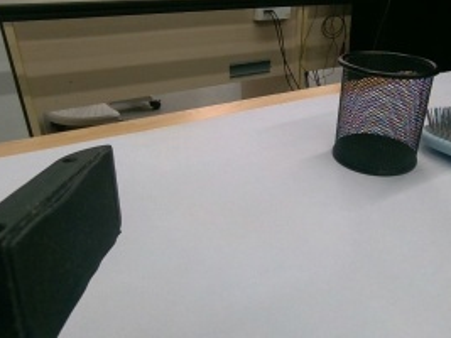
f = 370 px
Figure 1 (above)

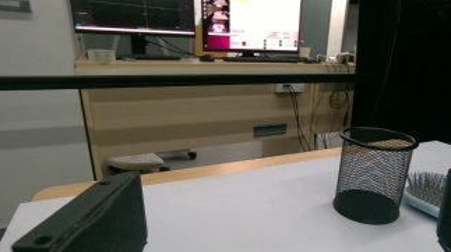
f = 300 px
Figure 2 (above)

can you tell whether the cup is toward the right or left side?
Right.

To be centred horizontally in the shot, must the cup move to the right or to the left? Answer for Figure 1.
Left.

